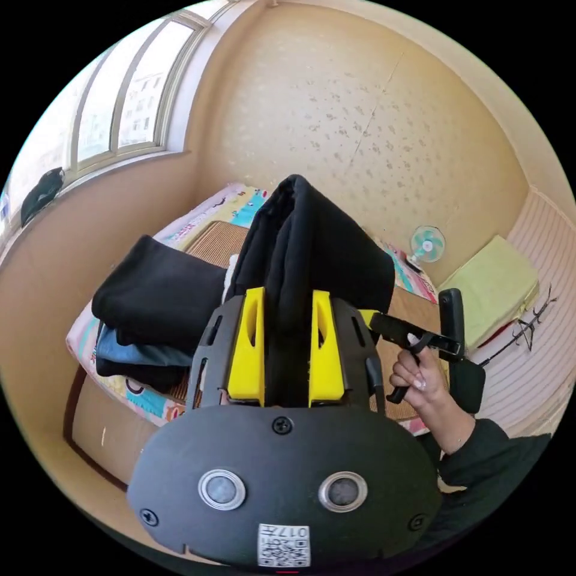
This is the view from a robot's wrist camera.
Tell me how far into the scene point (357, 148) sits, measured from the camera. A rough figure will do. Maybe 94 centimetres.
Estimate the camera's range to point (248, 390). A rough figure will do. It's 6 centimetres away.
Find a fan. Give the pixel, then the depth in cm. (428, 243), 112 centimetres
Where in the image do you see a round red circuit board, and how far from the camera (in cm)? I don't see a round red circuit board.
